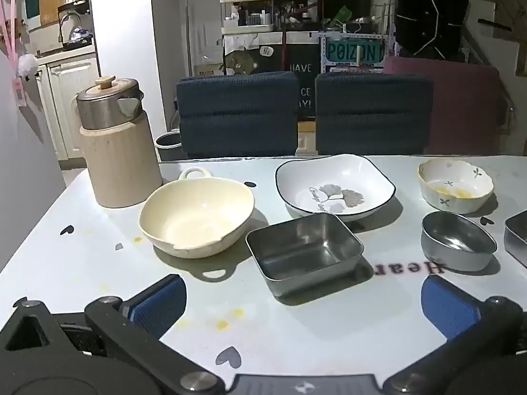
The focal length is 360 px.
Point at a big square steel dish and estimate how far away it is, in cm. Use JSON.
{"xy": [304, 252], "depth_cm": 52.3}
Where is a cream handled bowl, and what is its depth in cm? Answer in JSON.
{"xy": [196, 217], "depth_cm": 59.9}
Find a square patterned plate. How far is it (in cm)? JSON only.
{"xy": [336, 188], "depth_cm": 67.7}
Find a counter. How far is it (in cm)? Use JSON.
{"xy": [67, 267], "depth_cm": 47.4}
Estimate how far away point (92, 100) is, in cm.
52.0
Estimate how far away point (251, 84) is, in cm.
105.2
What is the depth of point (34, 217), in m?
1.01
